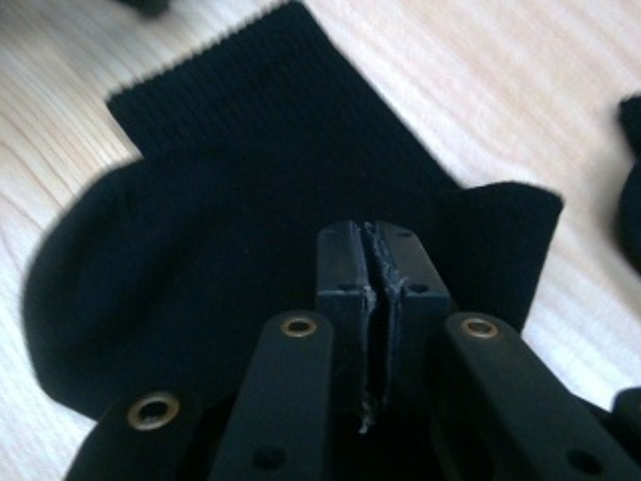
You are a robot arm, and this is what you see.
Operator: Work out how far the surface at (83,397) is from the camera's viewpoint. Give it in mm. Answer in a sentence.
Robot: The depth is 109 mm.
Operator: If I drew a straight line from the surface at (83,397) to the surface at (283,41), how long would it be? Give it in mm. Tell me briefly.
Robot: Around 124 mm, point to point.
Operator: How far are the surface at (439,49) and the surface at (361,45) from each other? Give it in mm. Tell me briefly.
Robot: About 28 mm apart.
